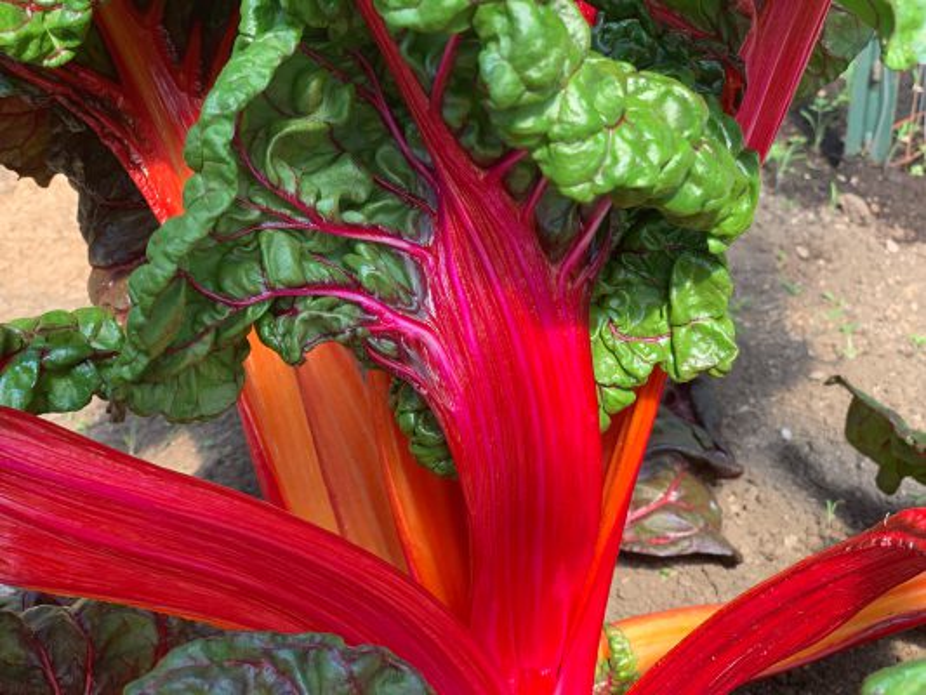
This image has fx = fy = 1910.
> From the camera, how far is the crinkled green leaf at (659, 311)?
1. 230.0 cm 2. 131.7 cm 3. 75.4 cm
3
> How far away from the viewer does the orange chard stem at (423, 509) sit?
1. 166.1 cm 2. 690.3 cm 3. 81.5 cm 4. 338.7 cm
3
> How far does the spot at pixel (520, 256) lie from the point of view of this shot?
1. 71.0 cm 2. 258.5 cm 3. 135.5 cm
1
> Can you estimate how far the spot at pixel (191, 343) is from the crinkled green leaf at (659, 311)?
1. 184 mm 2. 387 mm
1
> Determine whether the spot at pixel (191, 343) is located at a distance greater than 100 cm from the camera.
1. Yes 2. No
2
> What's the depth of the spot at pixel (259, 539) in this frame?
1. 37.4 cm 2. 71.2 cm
2
